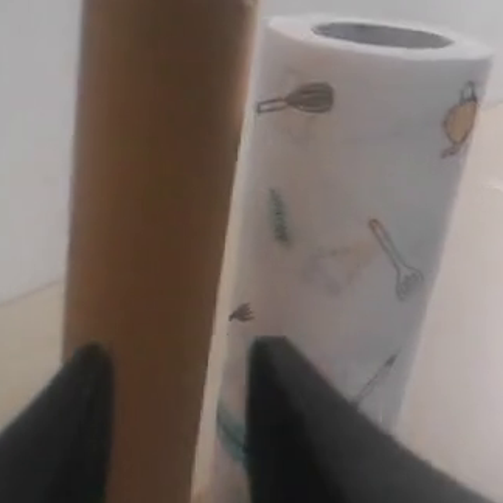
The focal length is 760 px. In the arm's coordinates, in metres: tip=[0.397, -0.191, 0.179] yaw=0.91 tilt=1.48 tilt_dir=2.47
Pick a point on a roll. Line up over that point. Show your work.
Roll: pixel (367, 104)
Going straight down, the gripper lands: below the picture
Gap right in the picture ≈ 0.060 m
Gap up in the picture ≈ 0.151 m
Picture right, in the arm's axes = (cos(yaw), sin(yaw)) = (cos(0.91), sin(0.91)) = (0.614, 0.790)
Picture up, in the arm's axes = (-sin(yaw), cos(yaw)) = (-0.790, 0.614)
Move = gap right * picture right + gap up * picture up = 0.060 * (0.614, 0.790) + 0.151 * (-0.790, 0.614) = (-0.082, 0.140) m
Goal = tip + move = (0.397, -0.191) + (-0.082, 0.140) = (0.315, -0.051) m
Distance to move = sqrt((-0.082)^2 + 0.140^2) = 0.162 m
Lined up already (within 0.02 m)? 0.162 >= 0.02, so no
